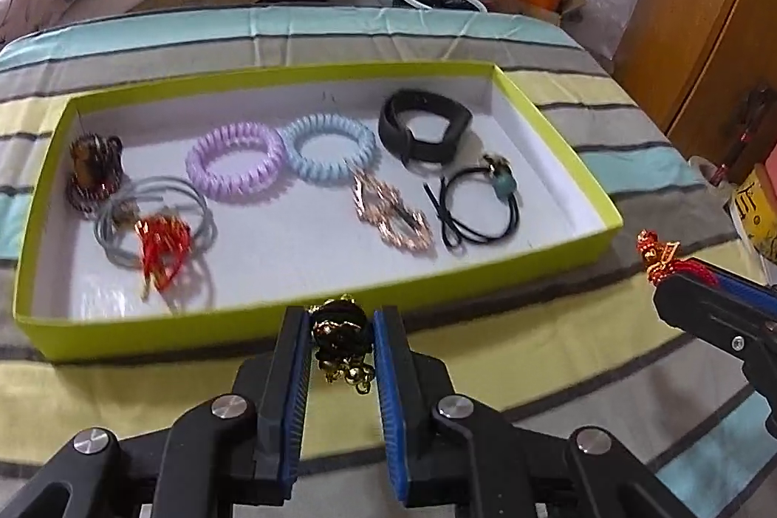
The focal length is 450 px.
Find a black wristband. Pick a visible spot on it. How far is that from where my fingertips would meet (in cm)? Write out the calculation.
Where the fingertips would meet: at (344, 319), depth ≈ 13.1 cm
Black wristband: at (396, 136), depth ≈ 25.3 cm
Ahead = object depth - fingertip depth = 25.3 - 13.1 = 12.2 cm
Right of the fingertips ≈ 2.9 cm
Down from the fingertips ≈ -7.1 cm
Total distance = √(ahead² + right² + down²) = √(12.2² + 2.9² + (-7.1)²) = 14.4 cm
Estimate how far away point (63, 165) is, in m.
0.209
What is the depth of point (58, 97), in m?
0.276
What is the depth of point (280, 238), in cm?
21.3
